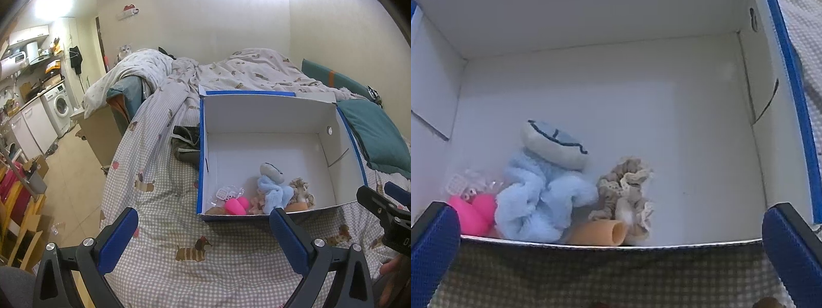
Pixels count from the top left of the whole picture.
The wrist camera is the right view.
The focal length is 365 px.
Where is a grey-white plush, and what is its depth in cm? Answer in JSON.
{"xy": [555, 146], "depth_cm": 30.1}
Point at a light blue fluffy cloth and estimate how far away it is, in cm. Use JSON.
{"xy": [540, 196], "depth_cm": 27.7}
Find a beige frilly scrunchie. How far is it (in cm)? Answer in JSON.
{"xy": [626, 190], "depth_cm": 28.8}
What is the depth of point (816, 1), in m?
0.51
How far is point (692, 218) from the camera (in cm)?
29.7
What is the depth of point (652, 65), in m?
0.37
